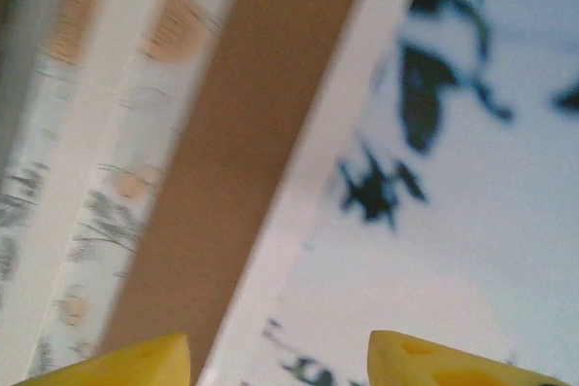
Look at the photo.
1. Gripper aimed at the plain brown board at pixel 239,171, within 0.42 inches?
Nope.
2. What's the forward offset of the plain brown board at pixel 239,171 from the fingertips along the tool axis? Roughly is fine.
~3 inches.
